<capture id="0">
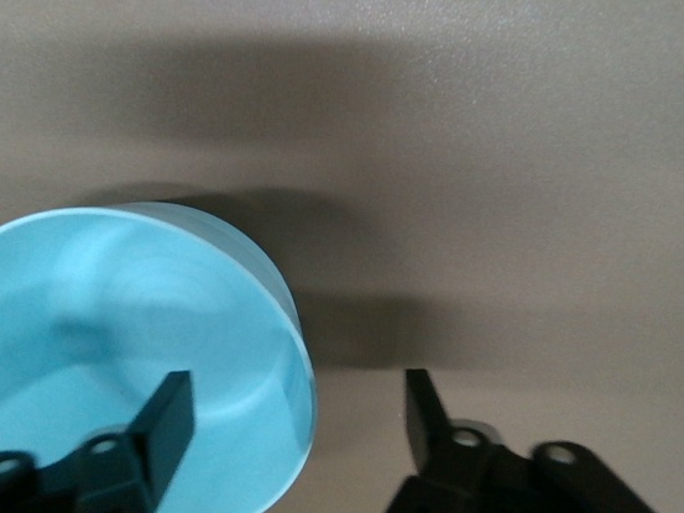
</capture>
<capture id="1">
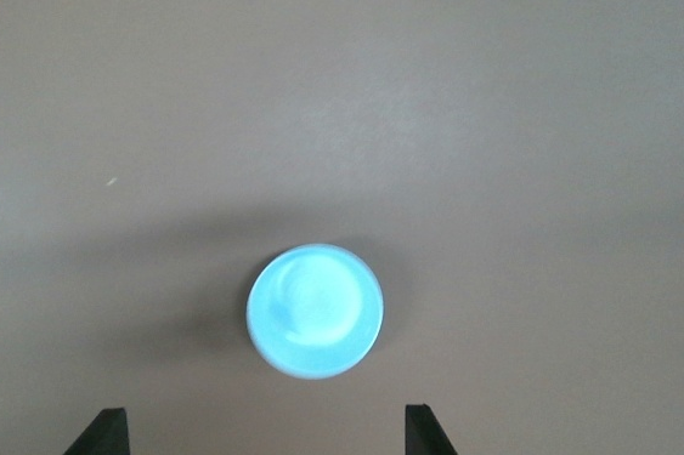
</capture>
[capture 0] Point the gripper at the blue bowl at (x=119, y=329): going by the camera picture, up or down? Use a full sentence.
Seen from the hand camera, aiming at the blue bowl at (x=119, y=329) calls for a shift up.
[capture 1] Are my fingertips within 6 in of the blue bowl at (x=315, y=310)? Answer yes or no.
No.
